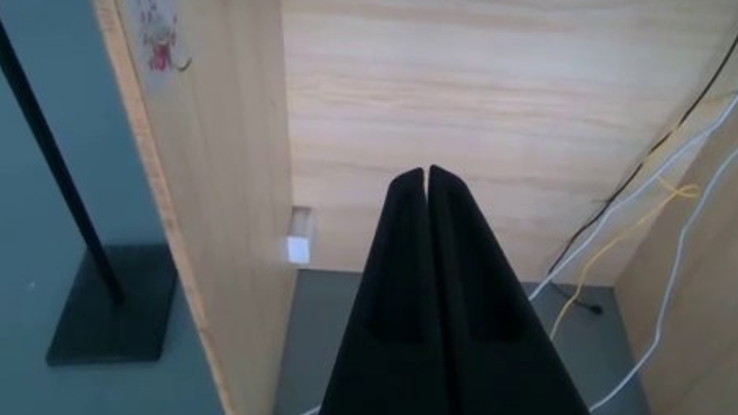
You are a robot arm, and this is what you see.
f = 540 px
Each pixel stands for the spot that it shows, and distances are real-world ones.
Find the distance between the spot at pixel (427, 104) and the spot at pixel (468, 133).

97 millimeters

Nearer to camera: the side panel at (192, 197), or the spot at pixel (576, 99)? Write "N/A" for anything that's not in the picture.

The side panel at (192, 197)

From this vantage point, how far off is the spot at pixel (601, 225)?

1108 millimeters

